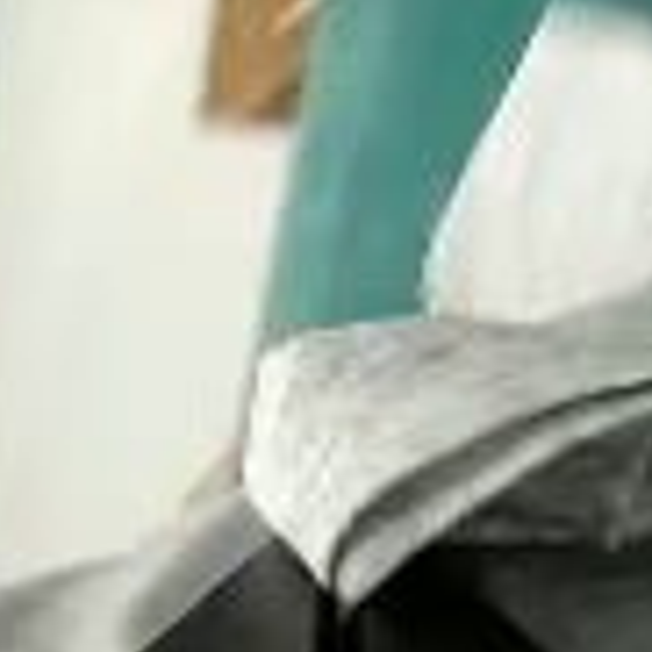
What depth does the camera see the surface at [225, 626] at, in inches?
5.3

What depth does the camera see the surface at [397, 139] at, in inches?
23.6

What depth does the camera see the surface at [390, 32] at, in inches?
23.8

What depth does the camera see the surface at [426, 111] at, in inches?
22.9

